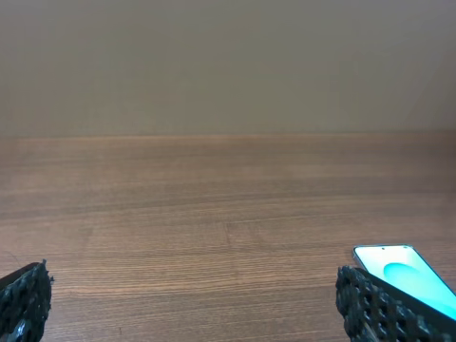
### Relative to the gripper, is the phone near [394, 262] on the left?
No

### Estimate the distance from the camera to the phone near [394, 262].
32 cm

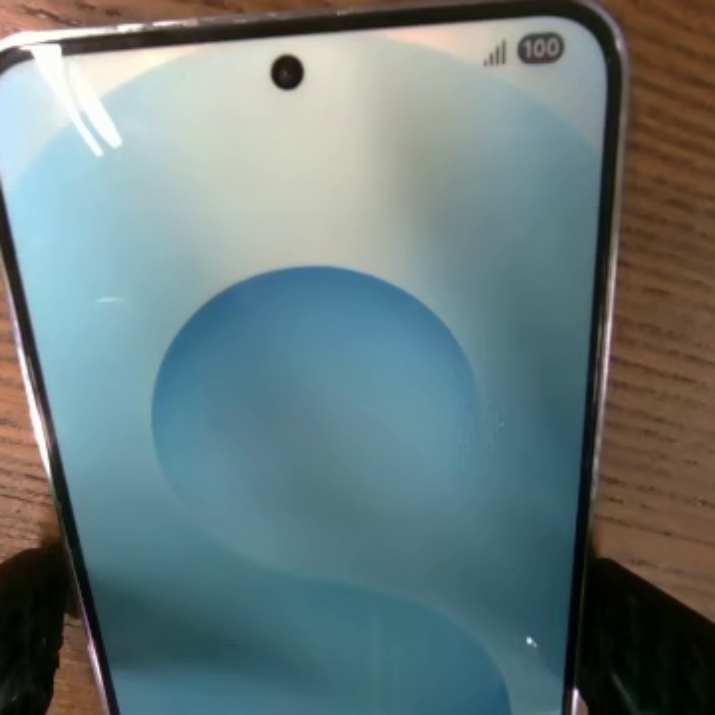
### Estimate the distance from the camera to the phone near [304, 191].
7 cm

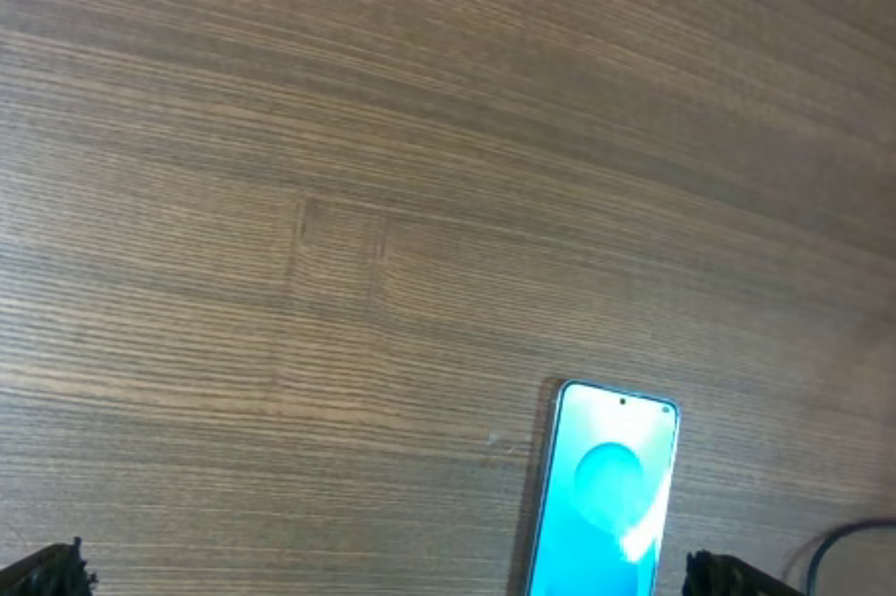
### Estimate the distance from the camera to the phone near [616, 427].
31 cm

